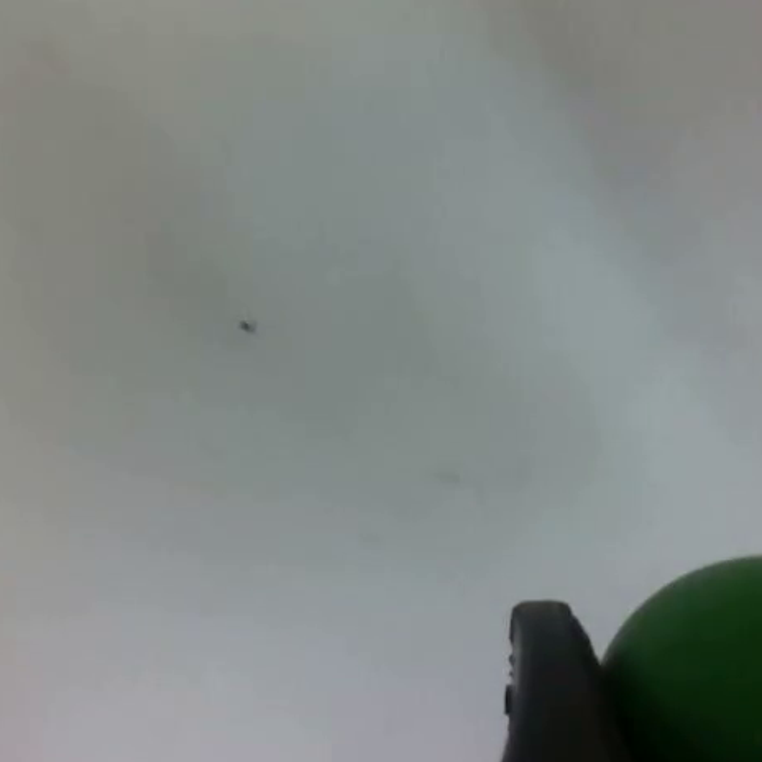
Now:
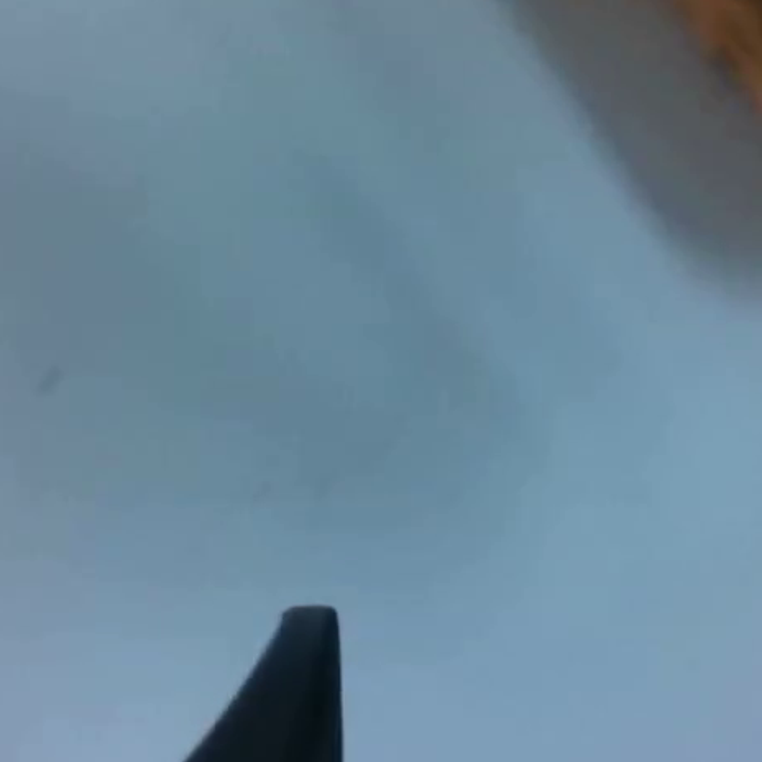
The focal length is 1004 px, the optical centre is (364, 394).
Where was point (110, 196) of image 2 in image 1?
[337, 132]
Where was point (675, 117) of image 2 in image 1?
out of view
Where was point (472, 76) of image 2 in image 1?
[749, 30]
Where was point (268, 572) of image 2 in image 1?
[459, 553]
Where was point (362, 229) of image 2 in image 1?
[605, 190]
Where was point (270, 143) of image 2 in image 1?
[516, 87]
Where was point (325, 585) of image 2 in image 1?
[519, 574]
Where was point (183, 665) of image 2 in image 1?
[358, 643]
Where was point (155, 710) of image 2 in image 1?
[324, 687]
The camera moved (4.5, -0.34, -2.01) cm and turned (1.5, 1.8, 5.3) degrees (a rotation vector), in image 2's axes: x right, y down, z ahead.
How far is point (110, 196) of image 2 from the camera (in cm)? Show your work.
In image 1: (337, 132)
Lens distortion: small
Without the rotation = (337, 132) rotated by (-1.5, -1.8, -5.3) degrees = (283, 164)
Parallax in x = 283 - 110 = 173 px
Pixels from centre = 283 - 364 = -81 px
Depth = (focal length * move right - pixels from centre * move ahead) / parallax = (1004 * 4.5 - (-81) * (-2.01)) / 173 = (4518 - 162.81) / 173 = 4355.19 / 173 = 25.2 cm
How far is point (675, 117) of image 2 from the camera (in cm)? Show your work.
In image 1: out of view, so can't triangulate
Depth: about 25.8 cm
